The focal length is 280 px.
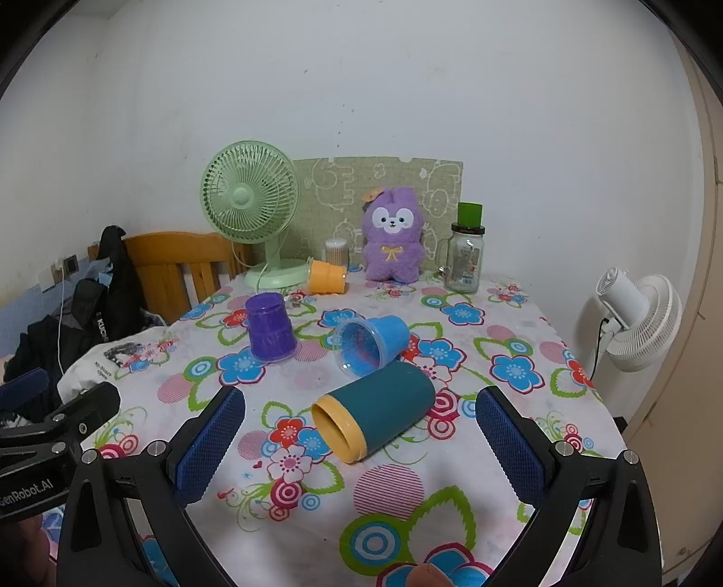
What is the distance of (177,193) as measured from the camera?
2.272 feet

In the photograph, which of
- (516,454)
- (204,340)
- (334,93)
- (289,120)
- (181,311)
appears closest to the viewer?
(516,454)

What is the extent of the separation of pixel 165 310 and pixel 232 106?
2.464 feet

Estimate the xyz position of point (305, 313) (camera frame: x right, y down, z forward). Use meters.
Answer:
(-0.096, 0.008, 0.487)

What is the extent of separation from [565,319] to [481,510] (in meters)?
0.745

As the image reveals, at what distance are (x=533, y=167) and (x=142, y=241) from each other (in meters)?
1.228

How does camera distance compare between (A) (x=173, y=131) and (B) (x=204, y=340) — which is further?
(A) (x=173, y=131)

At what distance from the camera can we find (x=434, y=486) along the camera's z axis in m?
0.195

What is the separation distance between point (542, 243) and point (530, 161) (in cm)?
21.8

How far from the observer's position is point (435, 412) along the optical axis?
10.74 inches

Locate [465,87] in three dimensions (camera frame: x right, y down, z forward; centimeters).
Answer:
(25.4, -53.0, 47.4)

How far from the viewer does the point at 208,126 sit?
1.943ft

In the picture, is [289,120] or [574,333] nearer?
[289,120]

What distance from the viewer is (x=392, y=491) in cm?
19.4

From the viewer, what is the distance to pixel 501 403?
0.089 metres

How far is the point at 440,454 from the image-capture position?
0.737 ft

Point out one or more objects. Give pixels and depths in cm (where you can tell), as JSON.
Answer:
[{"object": "purple plush toy", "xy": [393, 237], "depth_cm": 57.6}, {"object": "white fan", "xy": [637, 316]}, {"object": "green fan", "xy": [251, 203], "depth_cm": 47.7}, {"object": "green lid", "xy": [470, 215], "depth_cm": 49.6}, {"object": "blue cup", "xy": [373, 346]}, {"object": "purple cup", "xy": [270, 328], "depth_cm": 33.9}]

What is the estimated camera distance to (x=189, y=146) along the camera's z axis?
2.041 ft
